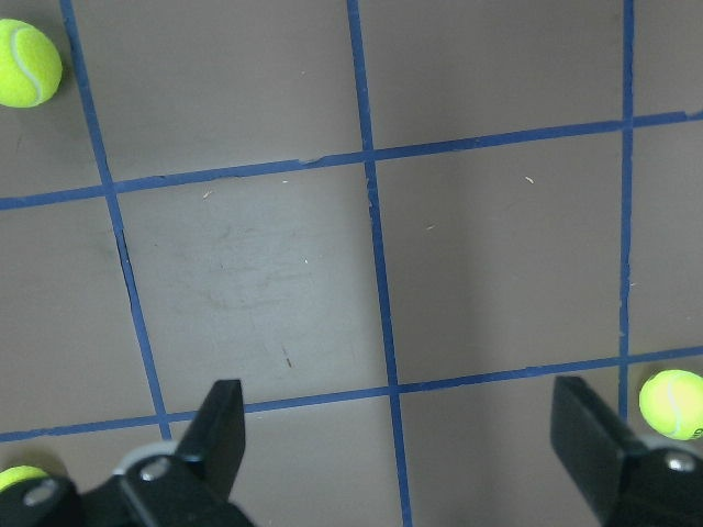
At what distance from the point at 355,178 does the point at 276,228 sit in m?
0.088

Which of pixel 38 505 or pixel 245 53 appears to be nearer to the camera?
pixel 38 505

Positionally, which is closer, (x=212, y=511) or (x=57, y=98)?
(x=212, y=511)

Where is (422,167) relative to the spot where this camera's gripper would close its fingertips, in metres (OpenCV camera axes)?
(0.045, -0.125, 0.313)

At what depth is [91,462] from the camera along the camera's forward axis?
0.534 m

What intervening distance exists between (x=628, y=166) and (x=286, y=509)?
49.5 cm

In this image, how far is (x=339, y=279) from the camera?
0.496 m

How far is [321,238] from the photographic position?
0.485 meters

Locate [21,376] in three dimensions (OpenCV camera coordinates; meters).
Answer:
(-0.337, 0.114, 0.508)

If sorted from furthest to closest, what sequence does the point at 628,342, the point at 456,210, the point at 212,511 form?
1. the point at 628,342
2. the point at 456,210
3. the point at 212,511

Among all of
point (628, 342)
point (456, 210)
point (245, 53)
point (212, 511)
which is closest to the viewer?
point (212, 511)

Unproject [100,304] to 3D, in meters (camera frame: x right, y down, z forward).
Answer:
(-0.250, 0.041, 0.493)

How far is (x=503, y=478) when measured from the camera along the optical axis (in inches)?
21.99

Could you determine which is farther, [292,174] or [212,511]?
[292,174]

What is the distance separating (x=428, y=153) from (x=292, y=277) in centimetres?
17.3

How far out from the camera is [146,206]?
0.472 m

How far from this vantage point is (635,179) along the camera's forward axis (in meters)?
0.483

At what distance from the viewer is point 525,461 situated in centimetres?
55.4

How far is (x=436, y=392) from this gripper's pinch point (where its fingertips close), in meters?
0.389

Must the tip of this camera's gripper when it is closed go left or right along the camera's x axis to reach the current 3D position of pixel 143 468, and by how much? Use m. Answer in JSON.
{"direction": "left", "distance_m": 0.053}

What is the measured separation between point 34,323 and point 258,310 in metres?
0.216

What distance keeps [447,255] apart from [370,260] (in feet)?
0.243

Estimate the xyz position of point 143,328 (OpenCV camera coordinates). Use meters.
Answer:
(-0.212, 0.065, 0.500)

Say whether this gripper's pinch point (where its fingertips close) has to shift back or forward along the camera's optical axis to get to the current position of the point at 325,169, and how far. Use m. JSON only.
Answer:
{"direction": "forward", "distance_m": 0.310}

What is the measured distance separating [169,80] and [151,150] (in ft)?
0.209

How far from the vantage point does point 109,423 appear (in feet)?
1.719

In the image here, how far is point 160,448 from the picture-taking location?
53.3 cm
